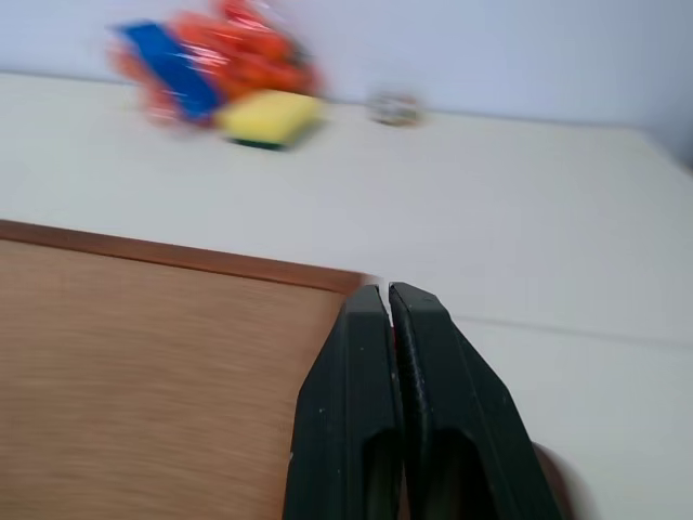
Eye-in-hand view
Find the distance between the point at (479, 375) and the camera. (in centimetres) Answer: 6.7 centimetres
Quick one: depth of the point at (232, 272), in centimetres? Answer: 23.5 centimetres
Depth check: which is nearer the camera, the point at (212, 310) or the point at (248, 465)? Answer: The point at (248, 465)
Length of the straight line joining the point at (99, 271) and the point at (248, 465), in centimetres? Answer: 14.6 centimetres
What distance separates the point at (232, 272) from the point at (212, 310), in centimetres? Answer: 3.0 centimetres
